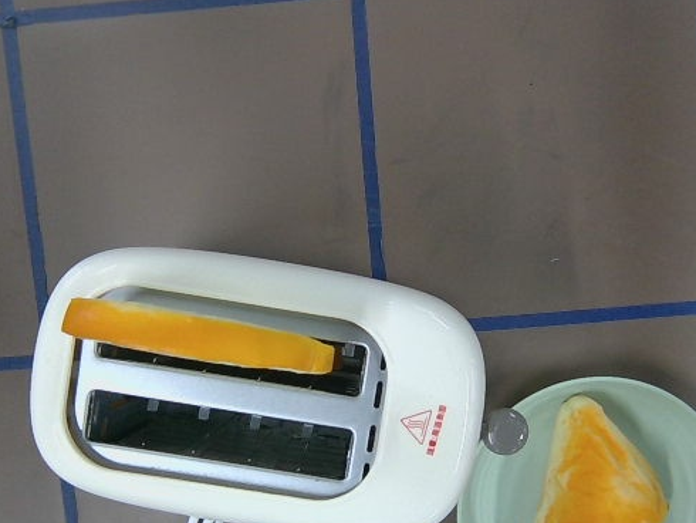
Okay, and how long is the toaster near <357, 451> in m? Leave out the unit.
0.218
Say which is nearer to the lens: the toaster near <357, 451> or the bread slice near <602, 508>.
toaster
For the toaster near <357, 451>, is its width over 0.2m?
No.
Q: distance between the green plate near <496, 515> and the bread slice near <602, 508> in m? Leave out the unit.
0.081
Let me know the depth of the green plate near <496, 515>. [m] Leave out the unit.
0.491
